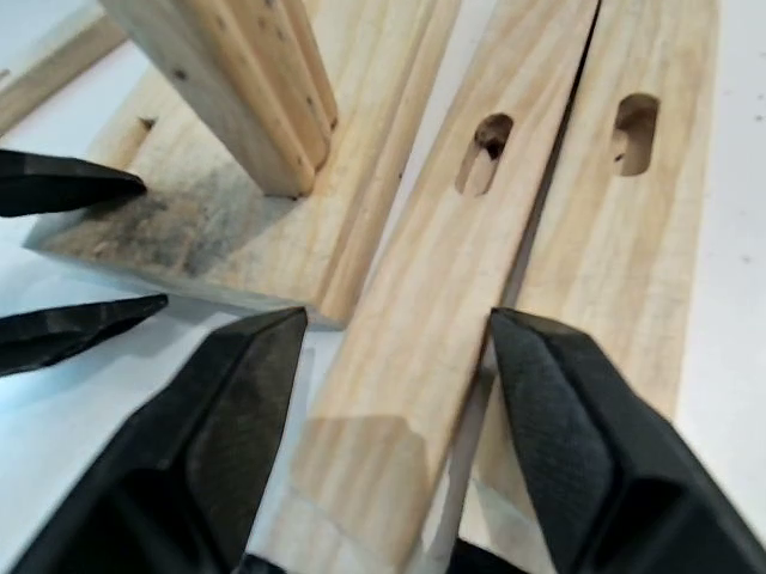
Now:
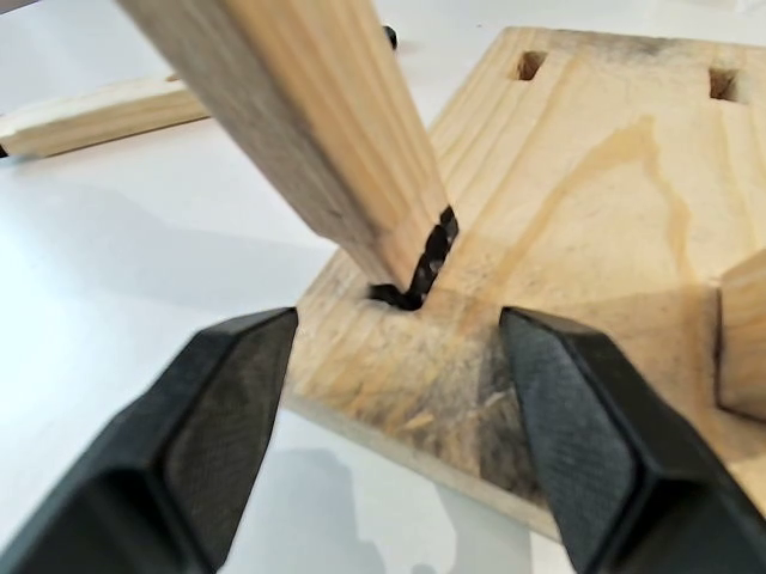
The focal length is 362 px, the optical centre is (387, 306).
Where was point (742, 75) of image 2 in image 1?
out of view
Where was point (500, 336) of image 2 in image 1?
on the gripper
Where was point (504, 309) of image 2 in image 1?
on the gripper
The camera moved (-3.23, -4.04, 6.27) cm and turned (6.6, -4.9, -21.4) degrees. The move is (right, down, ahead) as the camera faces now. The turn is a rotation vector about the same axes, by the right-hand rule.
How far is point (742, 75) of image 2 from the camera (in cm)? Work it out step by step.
In image 1: out of view, so can't triangulate
Estimated depth ~ 15.5 cm
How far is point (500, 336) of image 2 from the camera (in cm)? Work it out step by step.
In image 1: it moves with the camera, so can't triangulate
Estimated depth ~ 9.7 cm
